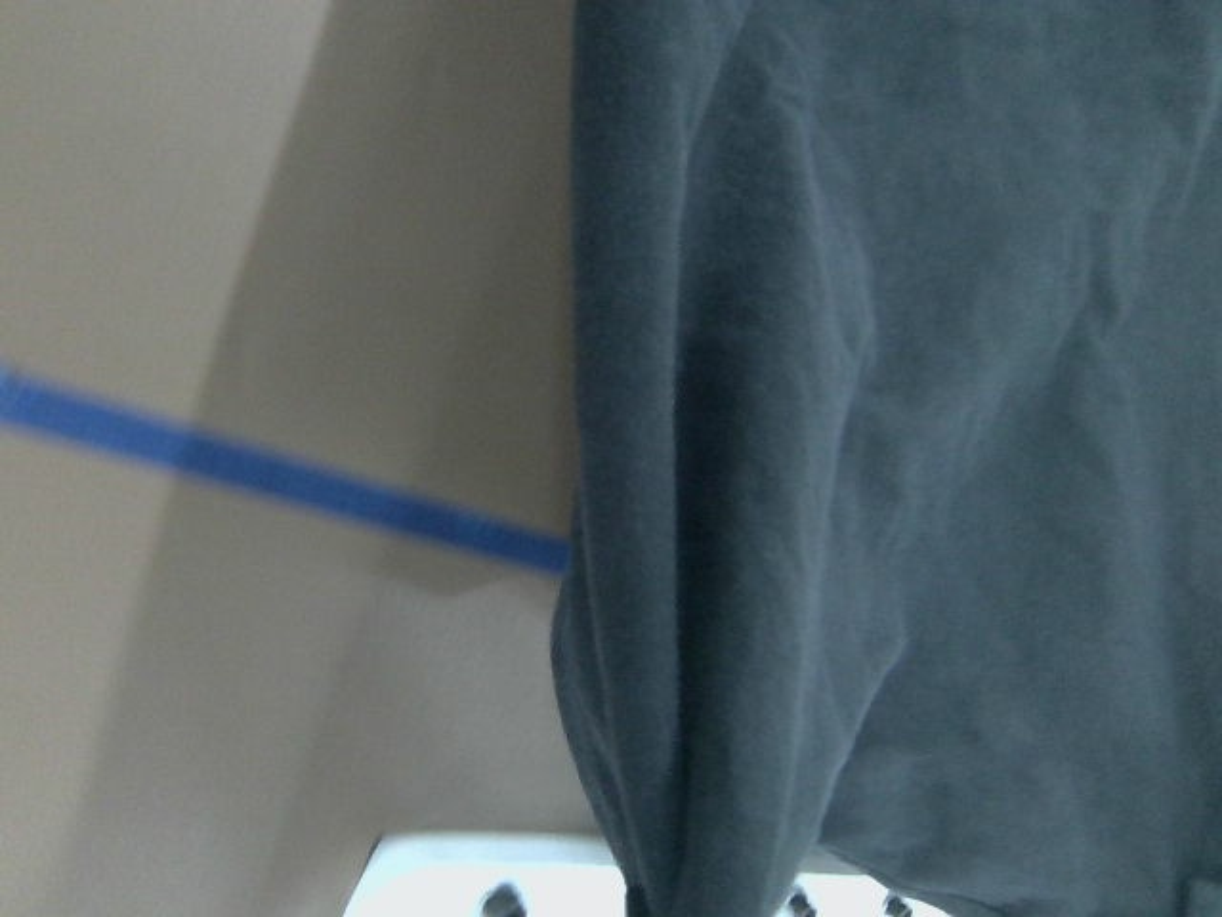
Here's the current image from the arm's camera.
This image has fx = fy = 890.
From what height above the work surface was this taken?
~7.7 inches
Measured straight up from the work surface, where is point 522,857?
~0.0 inches
